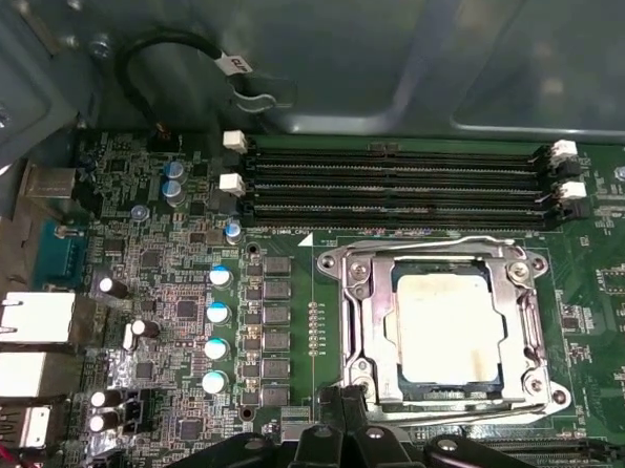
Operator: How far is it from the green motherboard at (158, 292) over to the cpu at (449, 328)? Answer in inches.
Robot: 4.8
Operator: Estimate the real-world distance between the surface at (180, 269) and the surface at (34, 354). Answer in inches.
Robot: 2.4
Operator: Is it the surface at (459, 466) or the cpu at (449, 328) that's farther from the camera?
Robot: cpu at (449, 328)
